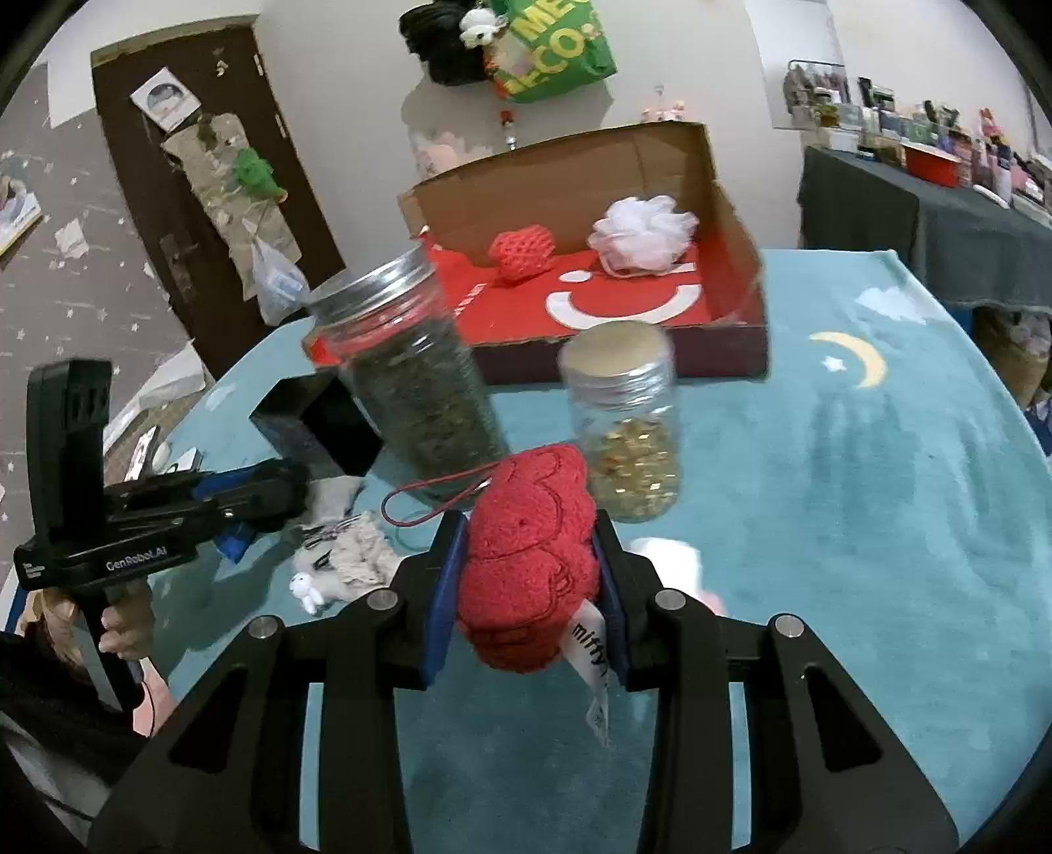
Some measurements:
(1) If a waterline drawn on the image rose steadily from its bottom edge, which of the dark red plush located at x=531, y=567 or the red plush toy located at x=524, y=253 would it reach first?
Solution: the dark red plush
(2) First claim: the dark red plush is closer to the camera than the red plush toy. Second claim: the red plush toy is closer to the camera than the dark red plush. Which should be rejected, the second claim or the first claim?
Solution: the second claim
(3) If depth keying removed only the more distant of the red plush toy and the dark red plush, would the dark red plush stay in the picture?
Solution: yes
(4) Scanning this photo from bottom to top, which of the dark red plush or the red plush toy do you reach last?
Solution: the red plush toy
